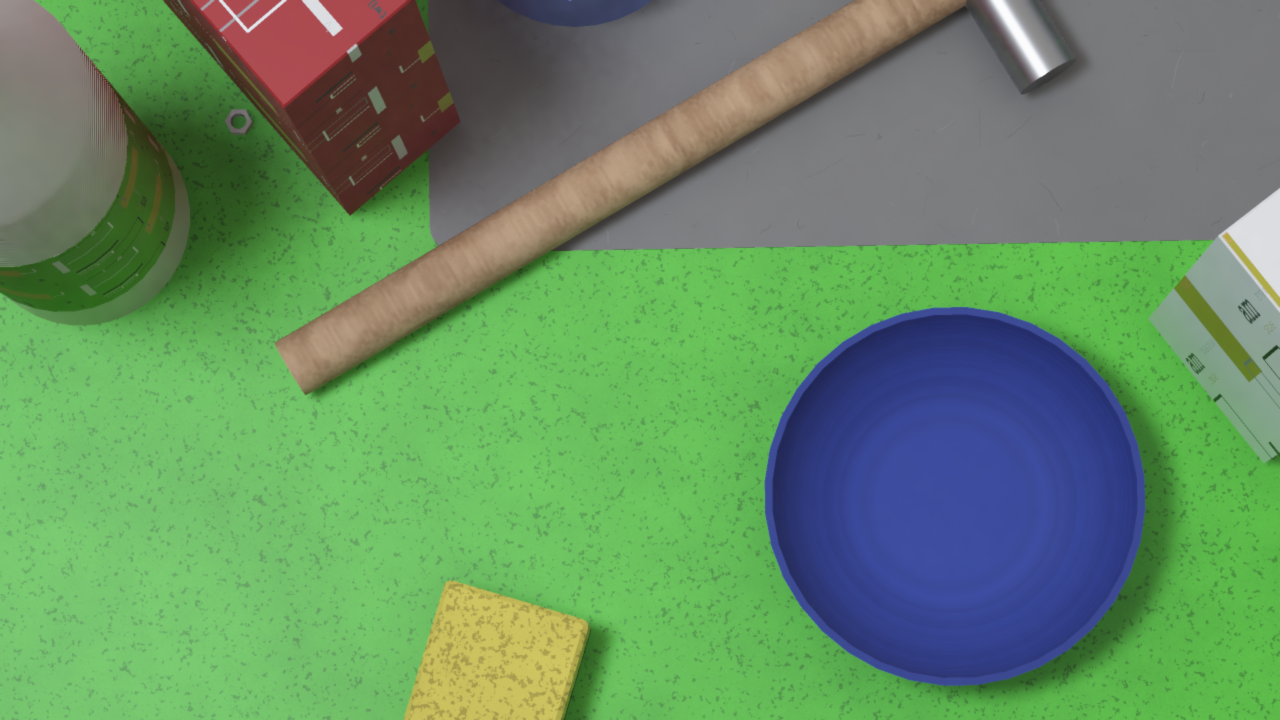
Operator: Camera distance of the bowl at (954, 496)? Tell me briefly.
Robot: Seen from the camera, the bowl at (954, 496) lies at a depth of 4.7ft.
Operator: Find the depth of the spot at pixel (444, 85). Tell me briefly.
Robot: The camera is separated from the spot at pixel (444, 85) by 4.6ft.
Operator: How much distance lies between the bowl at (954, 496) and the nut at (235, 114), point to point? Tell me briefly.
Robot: A string stretched from the bowl at (954, 496) to the nut at (235, 114) would measure 1.1ft.
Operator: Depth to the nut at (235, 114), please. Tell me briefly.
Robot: The z-distance from the camera to the nut at (235, 114) is 4.8ft.
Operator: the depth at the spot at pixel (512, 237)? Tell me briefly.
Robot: The z-distance from the camera to the spot at pixel (512, 237) is 4.7ft.
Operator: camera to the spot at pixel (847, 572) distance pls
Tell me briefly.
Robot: The z-distance from the camera to the spot at pixel (847, 572) is 4.7ft.
